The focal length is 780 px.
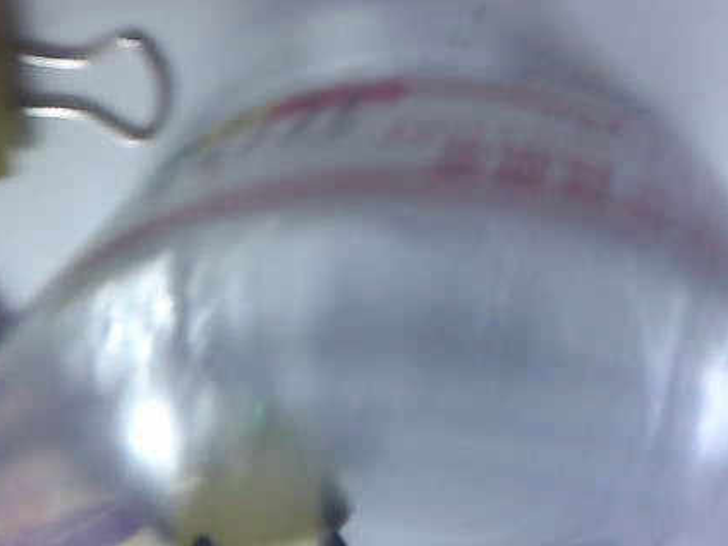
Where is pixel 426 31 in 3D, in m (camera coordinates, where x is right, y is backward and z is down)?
(0.007, -0.091, -0.028)

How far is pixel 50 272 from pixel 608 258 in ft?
0.253

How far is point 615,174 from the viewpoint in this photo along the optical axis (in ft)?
0.314

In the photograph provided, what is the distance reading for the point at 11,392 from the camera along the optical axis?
0.117m

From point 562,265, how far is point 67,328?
0.228 feet

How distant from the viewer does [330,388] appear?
0.113 meters

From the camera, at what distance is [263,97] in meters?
0.097

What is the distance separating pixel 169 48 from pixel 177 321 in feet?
0.122

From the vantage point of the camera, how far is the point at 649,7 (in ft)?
0.287

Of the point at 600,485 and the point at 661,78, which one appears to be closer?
the point at 661,78

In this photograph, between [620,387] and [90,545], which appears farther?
[90,545]

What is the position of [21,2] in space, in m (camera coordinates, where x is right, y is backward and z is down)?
(-0.042, -0.094, -0.033)

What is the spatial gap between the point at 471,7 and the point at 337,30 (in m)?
0.016

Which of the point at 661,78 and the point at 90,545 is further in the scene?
the point at 90,545

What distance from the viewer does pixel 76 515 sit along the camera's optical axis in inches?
4.97

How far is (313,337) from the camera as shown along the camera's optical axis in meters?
0.109

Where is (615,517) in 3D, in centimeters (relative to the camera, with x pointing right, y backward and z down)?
(3.8, -12.2, 3.7)

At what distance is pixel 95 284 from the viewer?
0.357 feet

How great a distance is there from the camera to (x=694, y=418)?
112mm

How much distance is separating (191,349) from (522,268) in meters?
0.047
